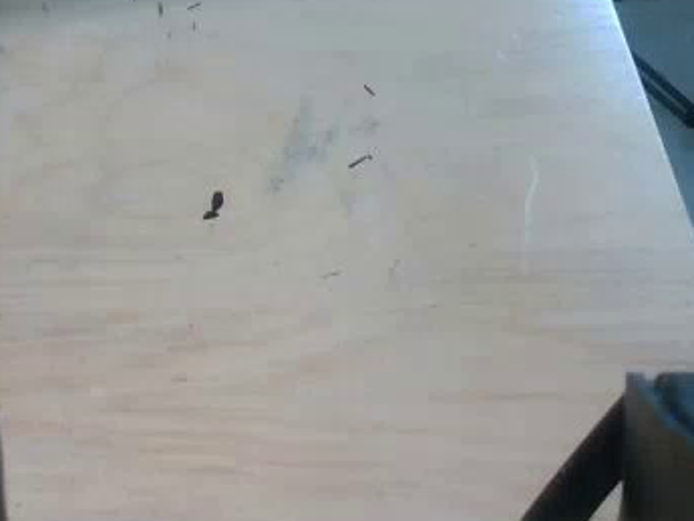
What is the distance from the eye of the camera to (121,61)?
48.0 cm

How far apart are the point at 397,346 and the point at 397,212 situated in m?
0.056

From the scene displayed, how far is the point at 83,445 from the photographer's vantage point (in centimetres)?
37.8

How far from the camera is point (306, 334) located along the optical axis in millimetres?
399

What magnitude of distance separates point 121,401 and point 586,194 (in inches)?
6.83

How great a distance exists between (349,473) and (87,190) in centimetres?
14.8

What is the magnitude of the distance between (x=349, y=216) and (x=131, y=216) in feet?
0.253

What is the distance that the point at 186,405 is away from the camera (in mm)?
385

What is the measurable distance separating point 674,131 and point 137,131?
1092 mm

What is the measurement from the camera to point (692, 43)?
1489 mm

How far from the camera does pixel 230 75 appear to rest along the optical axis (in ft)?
1.554

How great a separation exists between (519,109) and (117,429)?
0.189m

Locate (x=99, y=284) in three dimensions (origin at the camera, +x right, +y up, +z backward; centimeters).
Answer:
(-8.4, -0.8, -41.5)

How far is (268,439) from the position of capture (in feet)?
1.237

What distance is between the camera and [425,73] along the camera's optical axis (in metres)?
0.469

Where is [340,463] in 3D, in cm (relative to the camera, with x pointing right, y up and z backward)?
(-0.2, -6.1, -37.1)

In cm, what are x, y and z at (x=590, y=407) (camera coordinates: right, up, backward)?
(7.3, -4.4, -37.9)

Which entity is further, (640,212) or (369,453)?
(640,212)

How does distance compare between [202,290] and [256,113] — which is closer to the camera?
[202,290]

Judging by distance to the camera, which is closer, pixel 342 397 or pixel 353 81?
pixel 342 397

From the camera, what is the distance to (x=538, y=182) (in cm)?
43.4
